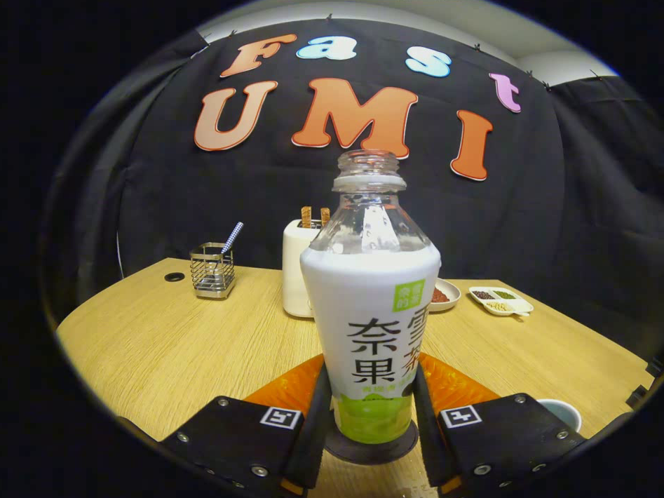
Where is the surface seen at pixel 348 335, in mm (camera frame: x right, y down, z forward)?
(6, 39, 84)

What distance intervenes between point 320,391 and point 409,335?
0.057 meters

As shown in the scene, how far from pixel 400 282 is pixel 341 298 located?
21 millimetres

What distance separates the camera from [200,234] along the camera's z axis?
2.055 ft

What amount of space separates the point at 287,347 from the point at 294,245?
163 millimetres

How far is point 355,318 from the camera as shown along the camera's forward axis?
0.079 meters

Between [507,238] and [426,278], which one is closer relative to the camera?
[426,278]

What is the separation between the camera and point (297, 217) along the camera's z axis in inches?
24.12

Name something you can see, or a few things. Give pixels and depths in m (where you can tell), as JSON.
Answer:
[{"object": "pale cup", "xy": [561, 412]}, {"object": "white toaster", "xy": [296, 277], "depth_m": 0.336}, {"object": "wire utensil holder", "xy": [212, 271]}, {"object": "small plate", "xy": [448, 291], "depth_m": 0.456}, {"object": "dark round coaster", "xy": [367, 452]}, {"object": "uncapped plastic bottle", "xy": [371, 326], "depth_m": 0.079}]

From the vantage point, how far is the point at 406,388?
0.096 metres

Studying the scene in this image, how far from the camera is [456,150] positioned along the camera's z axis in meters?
0.582

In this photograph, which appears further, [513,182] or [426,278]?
[513,182]

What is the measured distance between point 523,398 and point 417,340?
61mm

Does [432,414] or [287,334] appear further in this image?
[287,334]

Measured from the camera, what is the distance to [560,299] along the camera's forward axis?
2.112 feet

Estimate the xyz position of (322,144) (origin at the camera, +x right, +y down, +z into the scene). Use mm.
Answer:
(-36, -322, 560)

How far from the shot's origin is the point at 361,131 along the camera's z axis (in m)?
0.553

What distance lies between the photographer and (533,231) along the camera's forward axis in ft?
2.176
